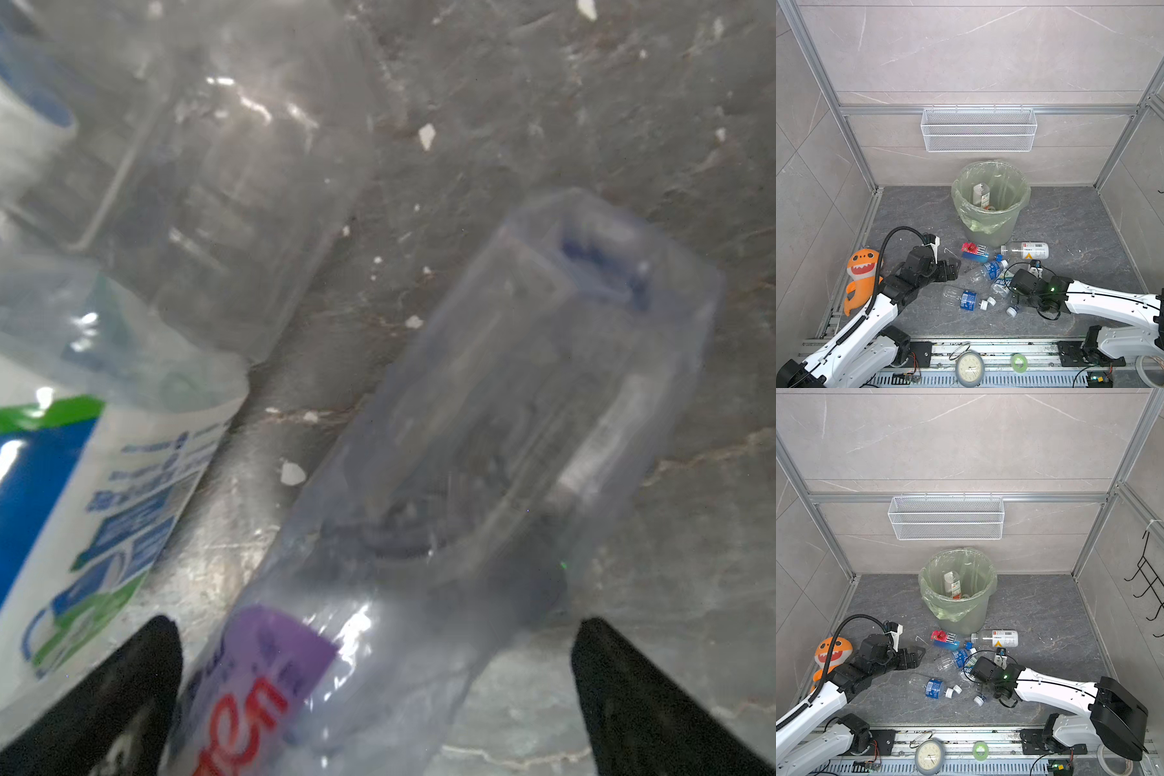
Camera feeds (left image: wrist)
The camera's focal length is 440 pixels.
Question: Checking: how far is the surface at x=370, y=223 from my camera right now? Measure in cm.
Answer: 12

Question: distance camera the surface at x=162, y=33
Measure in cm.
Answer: 12

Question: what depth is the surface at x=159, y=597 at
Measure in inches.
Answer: 5

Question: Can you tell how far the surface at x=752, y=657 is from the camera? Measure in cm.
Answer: 12

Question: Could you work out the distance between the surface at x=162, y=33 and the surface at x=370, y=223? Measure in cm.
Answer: 8

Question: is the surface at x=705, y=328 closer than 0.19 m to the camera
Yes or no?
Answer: Yes.

